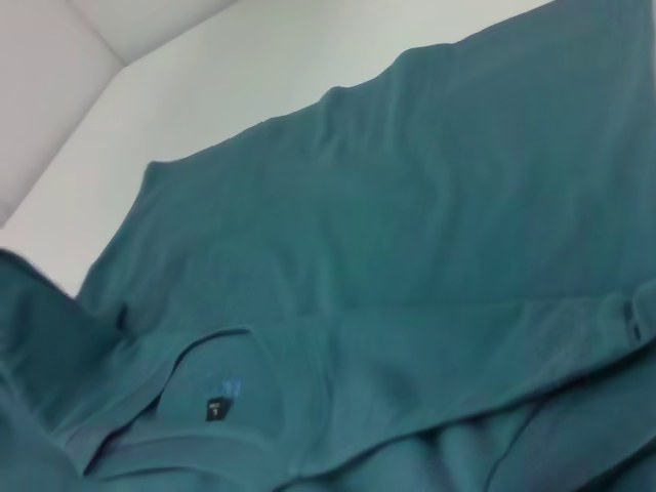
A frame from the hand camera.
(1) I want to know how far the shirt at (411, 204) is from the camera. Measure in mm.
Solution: 409 millimeters
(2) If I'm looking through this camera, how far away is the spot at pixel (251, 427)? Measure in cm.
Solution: 34.3 centimeters
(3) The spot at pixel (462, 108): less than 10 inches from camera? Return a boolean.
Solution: false
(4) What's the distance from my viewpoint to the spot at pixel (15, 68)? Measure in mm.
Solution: 1048 millimeters
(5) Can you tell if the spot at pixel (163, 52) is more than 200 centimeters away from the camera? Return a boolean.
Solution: false
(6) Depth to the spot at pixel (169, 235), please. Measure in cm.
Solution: 59.1 centimeters
